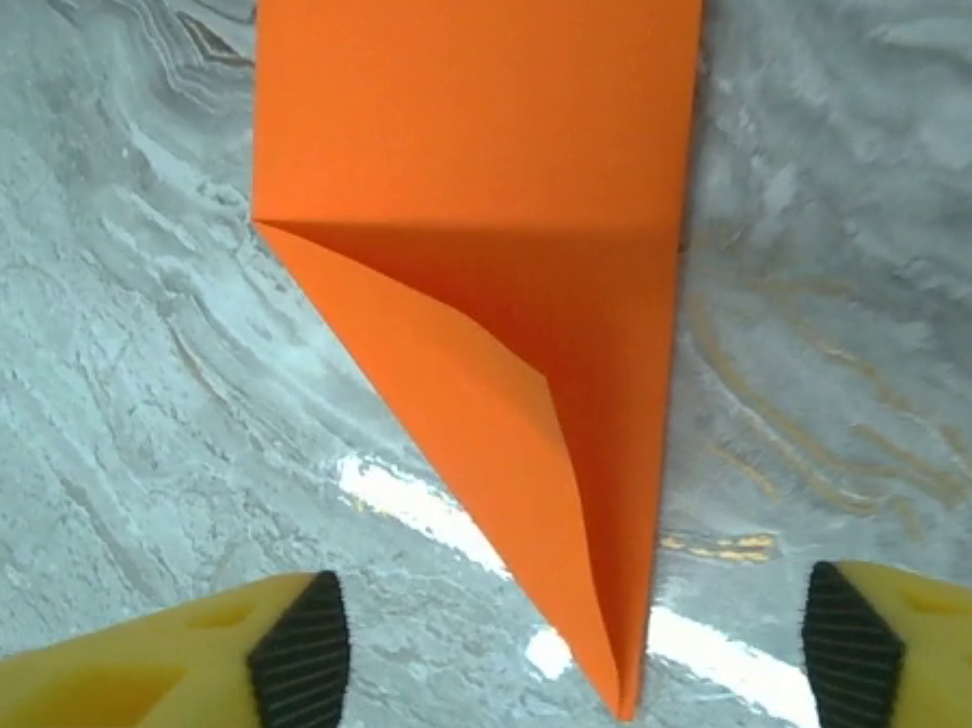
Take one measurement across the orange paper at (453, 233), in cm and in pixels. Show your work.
Real size ≈ 8.9 cm
Opposite edges: (261, 225), (677, 244)
Size in the image = sqrt((677 - 261)^2 + (244 - 225)^2) = 416 px
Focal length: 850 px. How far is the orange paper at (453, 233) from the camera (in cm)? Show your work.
Distance = focal length * real size / size in the image = 850 * 8.9 / 416 = 18.2 cm
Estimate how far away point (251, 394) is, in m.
0.209
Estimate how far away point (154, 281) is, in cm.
21.8
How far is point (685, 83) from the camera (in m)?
0.163
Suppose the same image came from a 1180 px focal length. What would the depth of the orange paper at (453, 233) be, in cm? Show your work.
Distance = focal length * real size / size in the image = 1180 * 8.9 / 416 = 25.2 cm
